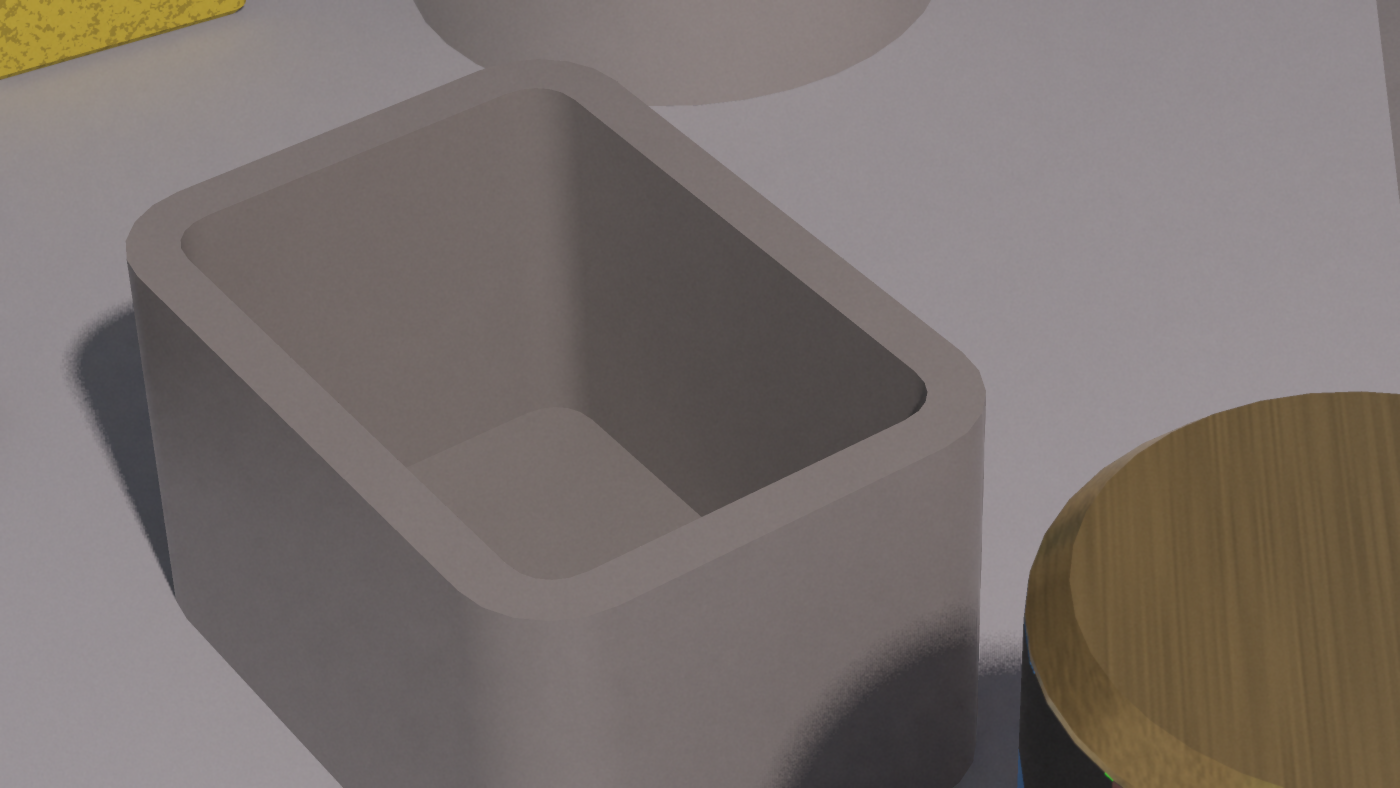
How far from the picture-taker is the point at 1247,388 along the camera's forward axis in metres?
0.575

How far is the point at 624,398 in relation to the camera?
55.6cm

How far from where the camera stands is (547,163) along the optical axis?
0.543 m

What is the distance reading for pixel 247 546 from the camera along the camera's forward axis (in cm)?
50.8

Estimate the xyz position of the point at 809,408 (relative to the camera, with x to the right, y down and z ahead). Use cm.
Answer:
(1.4, 0.2, 51.0)

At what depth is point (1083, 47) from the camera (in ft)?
2.126

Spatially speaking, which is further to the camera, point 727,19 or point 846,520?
point 727,19

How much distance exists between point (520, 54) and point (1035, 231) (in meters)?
0.094

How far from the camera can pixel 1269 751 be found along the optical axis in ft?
1.111

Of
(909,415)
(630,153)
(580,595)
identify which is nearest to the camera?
(580,595)

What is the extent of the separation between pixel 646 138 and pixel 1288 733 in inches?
8.05

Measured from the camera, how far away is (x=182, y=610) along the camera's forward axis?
54.1 centimetres

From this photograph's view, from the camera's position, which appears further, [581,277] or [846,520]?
[581,277]

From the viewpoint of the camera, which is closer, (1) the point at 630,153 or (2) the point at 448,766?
(2) the point at 448,766

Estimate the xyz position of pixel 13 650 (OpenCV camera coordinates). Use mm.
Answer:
(-95, 36, 536)

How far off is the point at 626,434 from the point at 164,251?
0.083m

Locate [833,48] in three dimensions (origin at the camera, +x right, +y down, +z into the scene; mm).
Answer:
(22, -57, 640)

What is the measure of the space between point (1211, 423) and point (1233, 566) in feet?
0.069

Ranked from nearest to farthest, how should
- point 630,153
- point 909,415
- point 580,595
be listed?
1. point 580,595
2. point 909,415
3. point 630,153

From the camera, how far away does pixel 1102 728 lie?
34.5 cm

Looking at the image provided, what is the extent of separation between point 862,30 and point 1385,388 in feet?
0.386

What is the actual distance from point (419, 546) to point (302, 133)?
0.615ft

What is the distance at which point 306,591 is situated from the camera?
19.51 inches
